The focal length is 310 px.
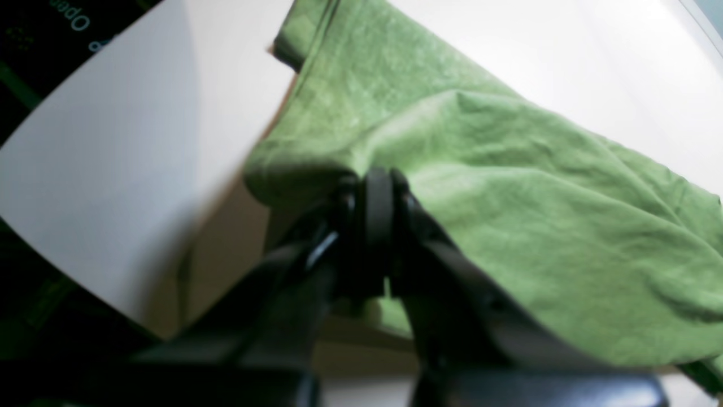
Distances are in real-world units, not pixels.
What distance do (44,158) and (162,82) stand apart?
9.0 centimetres

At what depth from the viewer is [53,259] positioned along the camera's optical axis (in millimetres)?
187

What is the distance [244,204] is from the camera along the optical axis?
0.724 feet

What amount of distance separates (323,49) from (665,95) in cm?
40.5

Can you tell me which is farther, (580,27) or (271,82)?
(580,27)

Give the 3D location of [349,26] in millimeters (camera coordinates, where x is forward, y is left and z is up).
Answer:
(234, 14, 138)

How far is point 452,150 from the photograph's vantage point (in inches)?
9.08

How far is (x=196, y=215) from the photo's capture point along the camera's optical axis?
0.212 metres

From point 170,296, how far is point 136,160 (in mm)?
97

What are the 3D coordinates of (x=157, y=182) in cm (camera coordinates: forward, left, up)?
(21.1, 14.5, 1.7)

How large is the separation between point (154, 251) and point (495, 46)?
351mm

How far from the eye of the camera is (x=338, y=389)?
211 mm

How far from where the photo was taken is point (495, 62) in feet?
1.005

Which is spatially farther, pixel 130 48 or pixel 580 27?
pixel 580 27

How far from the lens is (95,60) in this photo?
0.220 meters

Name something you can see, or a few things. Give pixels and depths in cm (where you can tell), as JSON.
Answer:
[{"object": "t-shirt", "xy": [537, 214]}, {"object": "table", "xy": [141, 141], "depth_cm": 21.5}]

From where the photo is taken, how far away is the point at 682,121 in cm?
35.2
